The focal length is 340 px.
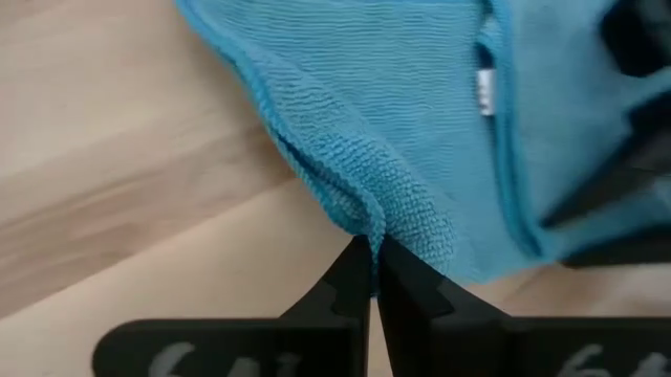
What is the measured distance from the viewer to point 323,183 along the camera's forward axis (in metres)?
0.125

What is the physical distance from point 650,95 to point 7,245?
291 mm

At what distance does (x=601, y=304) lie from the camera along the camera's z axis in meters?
0.179

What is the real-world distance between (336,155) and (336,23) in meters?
0.061

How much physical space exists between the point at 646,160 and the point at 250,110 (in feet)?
0.541

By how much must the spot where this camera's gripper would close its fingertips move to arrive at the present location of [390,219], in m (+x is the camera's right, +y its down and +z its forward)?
(0.010, -0.008, 0.023)

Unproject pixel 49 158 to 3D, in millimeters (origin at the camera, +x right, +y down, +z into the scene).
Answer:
(-101, -12, 118)

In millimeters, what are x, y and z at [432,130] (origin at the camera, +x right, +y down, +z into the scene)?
(43, -28, 155)

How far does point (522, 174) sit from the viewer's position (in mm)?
164

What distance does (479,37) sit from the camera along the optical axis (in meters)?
0.163

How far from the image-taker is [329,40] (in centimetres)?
14.3

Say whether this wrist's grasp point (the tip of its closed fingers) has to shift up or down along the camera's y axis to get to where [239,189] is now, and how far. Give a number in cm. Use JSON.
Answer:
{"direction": "up", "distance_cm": 2.0}

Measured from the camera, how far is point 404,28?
154 mm

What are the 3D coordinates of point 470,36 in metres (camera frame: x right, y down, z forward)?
(0.064, -0.076, 0.163)

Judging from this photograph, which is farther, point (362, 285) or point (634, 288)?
point (634, 288)

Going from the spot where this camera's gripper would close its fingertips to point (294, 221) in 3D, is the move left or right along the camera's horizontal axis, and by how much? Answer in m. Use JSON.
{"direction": "left", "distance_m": 0.028}

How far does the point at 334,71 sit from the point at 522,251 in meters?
0.124

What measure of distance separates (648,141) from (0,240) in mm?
252

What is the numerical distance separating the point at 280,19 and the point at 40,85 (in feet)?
0.296

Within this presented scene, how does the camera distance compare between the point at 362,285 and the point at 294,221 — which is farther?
the point at 294,221

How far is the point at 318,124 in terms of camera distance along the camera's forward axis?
131 millimetres

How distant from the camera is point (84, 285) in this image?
11.7 cm

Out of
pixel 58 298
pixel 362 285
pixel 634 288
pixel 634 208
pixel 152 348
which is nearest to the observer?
pixel 152 348

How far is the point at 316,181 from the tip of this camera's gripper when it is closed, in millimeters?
33

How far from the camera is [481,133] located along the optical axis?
164 millimetres

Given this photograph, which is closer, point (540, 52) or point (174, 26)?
point (174, 26)

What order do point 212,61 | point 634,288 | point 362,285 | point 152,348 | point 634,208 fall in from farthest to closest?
point 634,288 → point 634,208 → point 212,61 → point 362,285 → point 152,348
